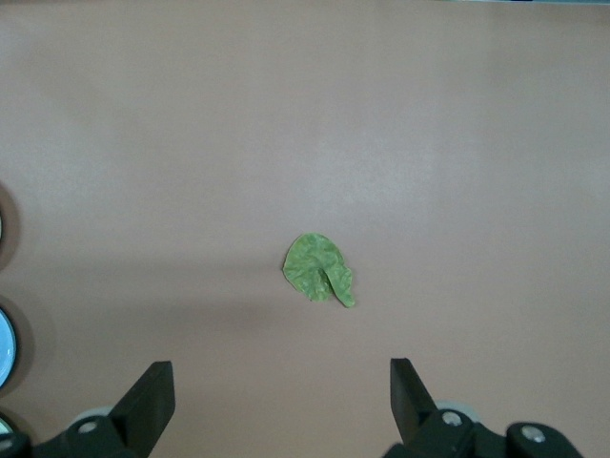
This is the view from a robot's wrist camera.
i want the blue plate at [7, 333] where the leaf at [316, 271] is. how far left/right, up/down and forward/back in camera terms?
a. right 52.0 cm, up 10.3 cm, forward 1.5 cm
b. left 52.0 cm, down 10.3 cm, forward 1.5 cm
c. left 52.0 cm, up 10.3 cm, forward 1.5 cm
d. right 52.0 cm, down 10.3 cm, forward 1.5 cm
a.
At a 5 cm opening, is the leaf at [316, 271] narrow enough for the gripper fingers?
a. Yes
b. No
b.
